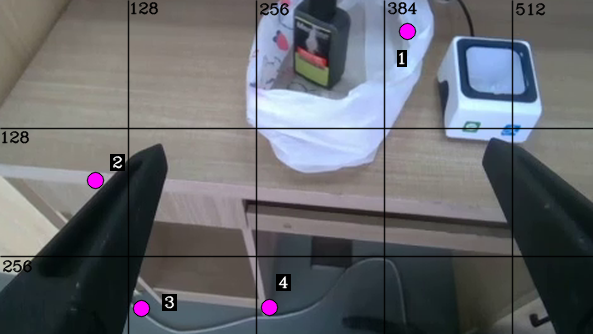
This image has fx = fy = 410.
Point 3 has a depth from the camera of 105.8 cm.
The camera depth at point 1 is 54.7 cm.
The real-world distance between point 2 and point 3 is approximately 71.9 cm.
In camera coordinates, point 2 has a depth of 46.1 cm.
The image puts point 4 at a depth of 103.4 cm.
